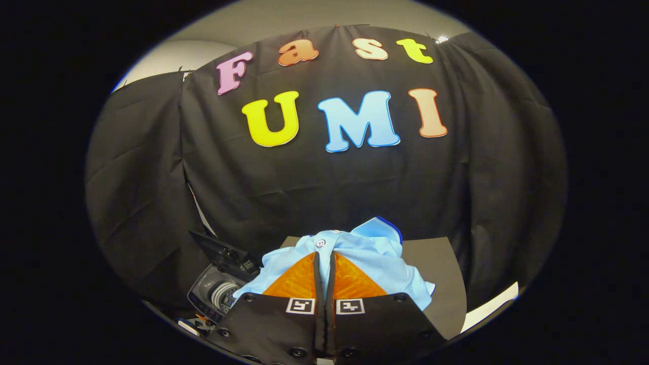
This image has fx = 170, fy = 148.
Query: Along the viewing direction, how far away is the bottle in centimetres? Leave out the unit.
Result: Bottle not visible
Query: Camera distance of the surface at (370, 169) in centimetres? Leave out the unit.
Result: 76.6
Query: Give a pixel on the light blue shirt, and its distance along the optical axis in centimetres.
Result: (375, 259), 13.2cm
